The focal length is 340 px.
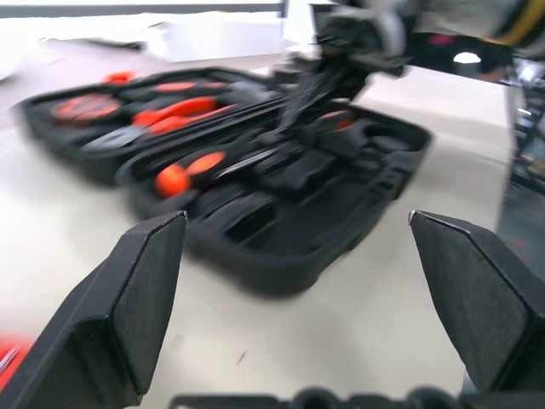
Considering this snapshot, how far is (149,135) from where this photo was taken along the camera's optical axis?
24.4 centimetres

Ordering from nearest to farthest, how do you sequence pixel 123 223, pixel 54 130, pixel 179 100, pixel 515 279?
pixel 515 279 < pixel 123 223 < pixel 54 130 < pixel 179 100

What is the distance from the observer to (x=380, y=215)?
0.201 metres

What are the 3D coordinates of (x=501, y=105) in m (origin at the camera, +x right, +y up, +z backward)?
(0.357, 0.160, -0.519)

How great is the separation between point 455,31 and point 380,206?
205 millimetres

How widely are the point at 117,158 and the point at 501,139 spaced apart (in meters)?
0.410

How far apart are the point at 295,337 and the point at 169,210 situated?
89mm

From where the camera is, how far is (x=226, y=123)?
26.7cm

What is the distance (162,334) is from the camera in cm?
7.9

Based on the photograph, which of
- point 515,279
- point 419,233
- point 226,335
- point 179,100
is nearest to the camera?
point 515,279

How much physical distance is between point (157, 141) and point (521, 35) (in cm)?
30.4

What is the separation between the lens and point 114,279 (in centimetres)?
6.4

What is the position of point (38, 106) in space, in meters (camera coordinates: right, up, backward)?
(-0.188, 0.081, -0.268)

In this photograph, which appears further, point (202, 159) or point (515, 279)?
point (202, 159)

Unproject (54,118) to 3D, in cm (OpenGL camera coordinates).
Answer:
(-16.4, 6.7, -25.1)

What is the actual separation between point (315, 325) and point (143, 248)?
10.3cm

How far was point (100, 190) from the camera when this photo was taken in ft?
0.733

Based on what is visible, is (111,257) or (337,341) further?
(337,341)

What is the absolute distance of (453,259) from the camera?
0.264ft

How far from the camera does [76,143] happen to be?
22.8 centimetres

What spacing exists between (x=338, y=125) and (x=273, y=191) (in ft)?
0.376

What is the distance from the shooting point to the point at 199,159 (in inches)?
8.68

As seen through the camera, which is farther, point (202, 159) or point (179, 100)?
point (179, 100)
